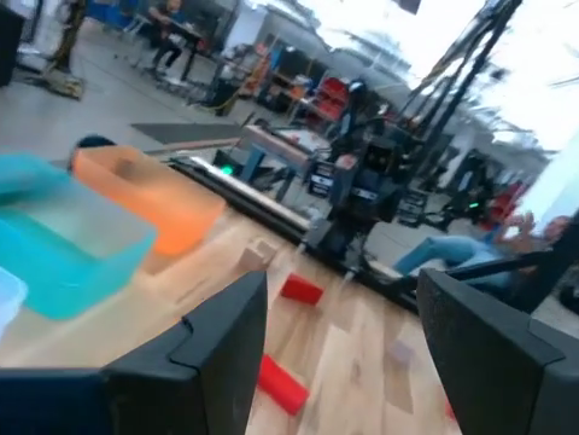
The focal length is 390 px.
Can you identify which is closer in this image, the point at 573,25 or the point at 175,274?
the point at 175,274

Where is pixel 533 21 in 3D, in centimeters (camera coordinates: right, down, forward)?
(238.0, -191.2, 365.0)

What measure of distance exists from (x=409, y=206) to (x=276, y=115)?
14.198 feet

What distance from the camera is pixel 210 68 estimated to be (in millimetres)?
4871

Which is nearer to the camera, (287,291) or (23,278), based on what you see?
(23,278)

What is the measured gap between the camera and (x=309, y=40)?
4392 mm

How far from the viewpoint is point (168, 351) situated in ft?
0.209

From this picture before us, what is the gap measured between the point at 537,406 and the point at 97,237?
474 millimetres

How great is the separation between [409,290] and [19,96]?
135.70 inches

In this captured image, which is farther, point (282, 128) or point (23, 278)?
point (282, 128)

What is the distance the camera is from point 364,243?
31.12 inches

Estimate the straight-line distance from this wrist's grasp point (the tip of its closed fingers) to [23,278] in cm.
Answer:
33.7

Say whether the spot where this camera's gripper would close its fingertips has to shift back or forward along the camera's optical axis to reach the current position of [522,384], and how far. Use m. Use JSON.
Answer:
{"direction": "back", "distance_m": 0.048}

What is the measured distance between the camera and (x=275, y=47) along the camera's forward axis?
4543 millimetres

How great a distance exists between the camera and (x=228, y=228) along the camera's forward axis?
696 mm

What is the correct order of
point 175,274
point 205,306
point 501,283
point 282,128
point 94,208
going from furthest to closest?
point 282,128, point 501,283, point 175,274, point 94,208, point 205,306

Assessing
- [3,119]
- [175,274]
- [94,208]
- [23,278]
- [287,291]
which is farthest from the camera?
[3,119]

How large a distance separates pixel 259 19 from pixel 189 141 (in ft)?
5.675

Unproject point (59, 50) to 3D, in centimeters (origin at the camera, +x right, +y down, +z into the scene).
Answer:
(-212.1, -154.6, 372.9)

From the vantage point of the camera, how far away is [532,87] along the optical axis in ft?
12.712

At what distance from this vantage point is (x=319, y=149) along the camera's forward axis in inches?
79.80

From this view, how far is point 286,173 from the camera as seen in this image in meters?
2.916

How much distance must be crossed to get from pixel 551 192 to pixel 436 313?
4095 millimetres

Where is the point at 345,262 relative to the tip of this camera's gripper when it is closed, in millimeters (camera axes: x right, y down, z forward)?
(93, 68, 648)

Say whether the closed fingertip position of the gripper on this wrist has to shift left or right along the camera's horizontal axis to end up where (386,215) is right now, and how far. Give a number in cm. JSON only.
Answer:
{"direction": "right", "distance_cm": 13.1}

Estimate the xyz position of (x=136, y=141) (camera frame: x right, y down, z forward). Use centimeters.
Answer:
(-128.1, -63.5, 337.0)

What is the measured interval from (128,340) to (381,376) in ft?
1.052
